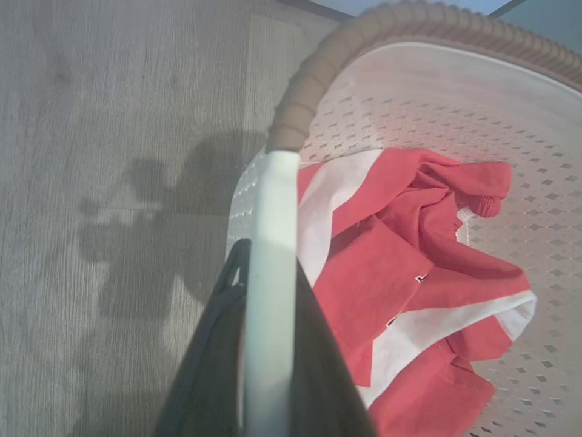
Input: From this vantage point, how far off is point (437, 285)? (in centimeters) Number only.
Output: 19.0
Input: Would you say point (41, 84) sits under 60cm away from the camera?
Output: yep
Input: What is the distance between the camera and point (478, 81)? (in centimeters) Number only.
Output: 15.0
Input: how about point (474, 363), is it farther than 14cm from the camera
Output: yep
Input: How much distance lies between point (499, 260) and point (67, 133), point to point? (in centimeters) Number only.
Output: 45.5
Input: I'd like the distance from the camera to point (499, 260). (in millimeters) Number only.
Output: 186
